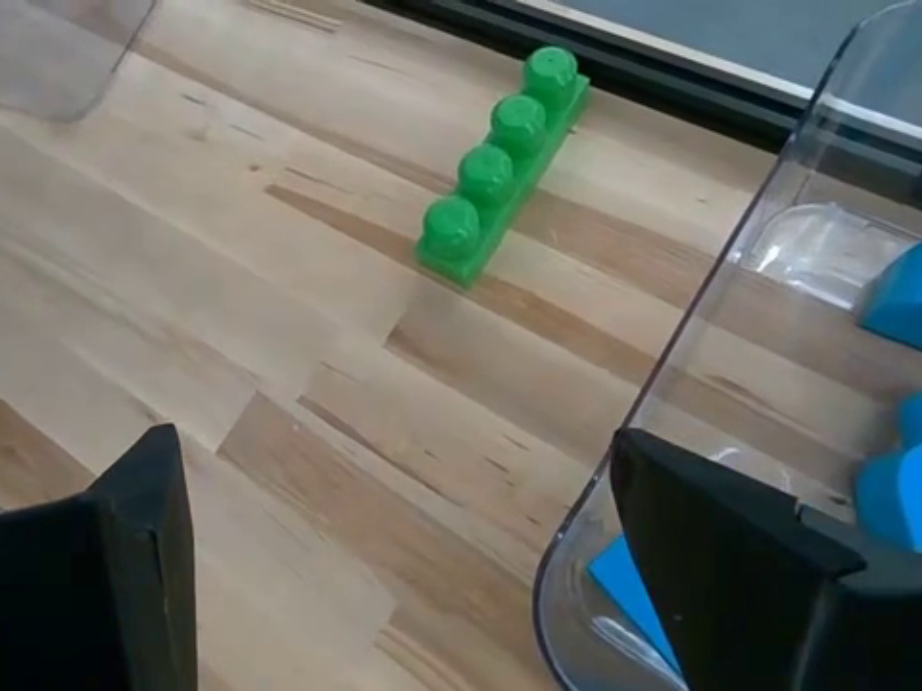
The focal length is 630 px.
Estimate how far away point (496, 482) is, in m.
0.287
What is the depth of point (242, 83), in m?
0.389
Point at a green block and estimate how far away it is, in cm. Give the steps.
Location: (467, 221)
Edges: (436, 270), (571, 56)
Span in the image = √((571 - 436)² + (270 - 56)²) = 253 px
Physical span ≈ 12.4 cm
Depth = focal length · physical span / span in the image = 630 · 12.4 / 253 = 30.9 cm
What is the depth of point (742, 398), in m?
0.279
